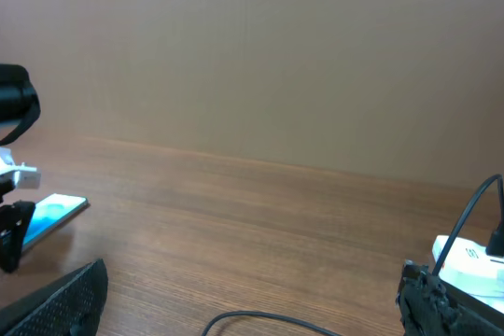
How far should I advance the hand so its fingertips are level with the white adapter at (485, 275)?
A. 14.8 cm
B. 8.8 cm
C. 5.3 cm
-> A
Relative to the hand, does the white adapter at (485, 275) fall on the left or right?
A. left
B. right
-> B
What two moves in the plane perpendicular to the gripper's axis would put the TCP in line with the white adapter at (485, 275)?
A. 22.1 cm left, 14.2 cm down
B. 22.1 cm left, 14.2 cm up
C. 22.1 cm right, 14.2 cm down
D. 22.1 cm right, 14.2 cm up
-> C
